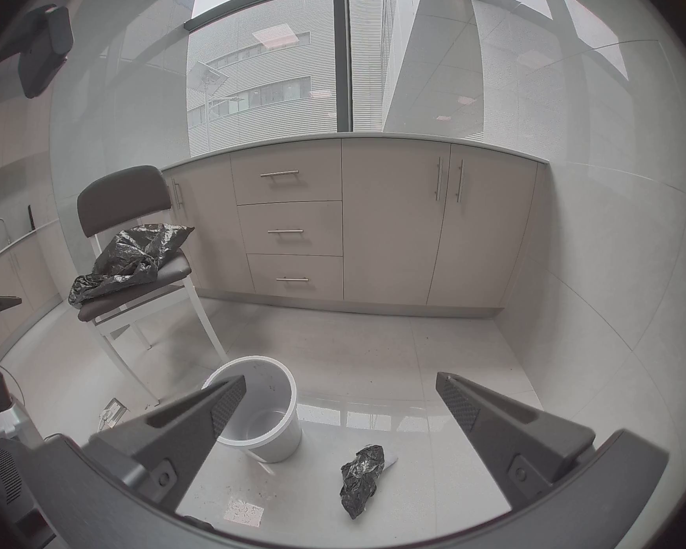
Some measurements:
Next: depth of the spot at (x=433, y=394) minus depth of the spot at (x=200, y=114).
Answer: -14.7 in
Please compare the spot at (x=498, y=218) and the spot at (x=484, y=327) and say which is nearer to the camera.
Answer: the spot at (x=498, y=218)
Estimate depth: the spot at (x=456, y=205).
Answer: 26.1 in
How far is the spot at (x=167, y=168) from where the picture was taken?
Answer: 27.8 in
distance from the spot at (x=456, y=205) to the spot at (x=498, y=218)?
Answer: 7.4 in
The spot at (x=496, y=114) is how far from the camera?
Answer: 29.7 in
